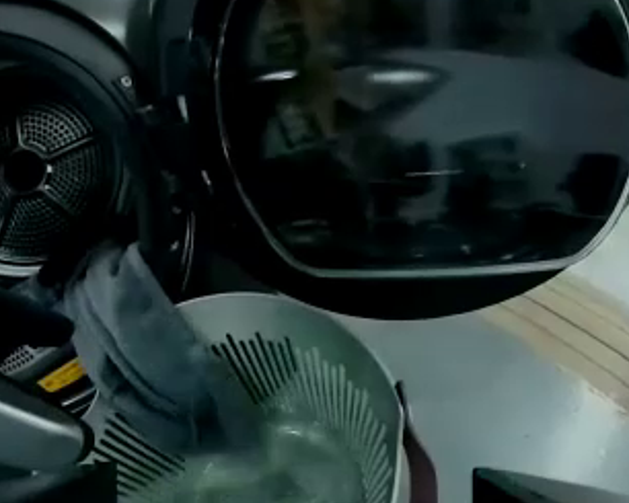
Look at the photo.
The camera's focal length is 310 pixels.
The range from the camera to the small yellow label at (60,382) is 29.5 centimetres.
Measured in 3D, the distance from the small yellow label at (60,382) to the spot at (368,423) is 38.2 centimetres.
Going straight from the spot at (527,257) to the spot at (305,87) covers 23.8 centimetres.
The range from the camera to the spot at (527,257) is 26.5 centimetres.
